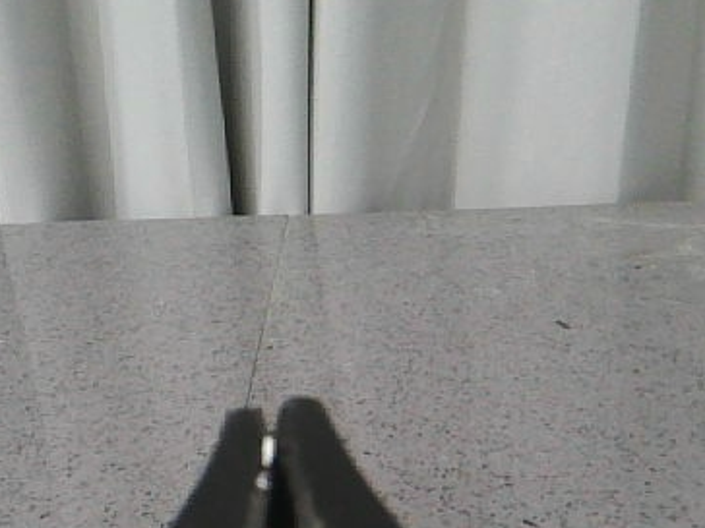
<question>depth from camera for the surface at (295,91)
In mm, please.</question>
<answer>Roughly 676 millimeters.</answer>
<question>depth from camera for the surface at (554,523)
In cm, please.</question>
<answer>Roughly 39.1 centimeters.</answer>
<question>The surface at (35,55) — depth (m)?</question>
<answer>Roughly 0.687 meters.</answer>
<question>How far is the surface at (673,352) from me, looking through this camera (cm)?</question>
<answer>Roughly 51.3 centimeters.</answer>
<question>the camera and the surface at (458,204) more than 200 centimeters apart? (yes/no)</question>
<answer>No.</answer>
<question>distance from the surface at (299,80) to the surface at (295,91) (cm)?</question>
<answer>Roughly 0.9 centimeters.</answer>
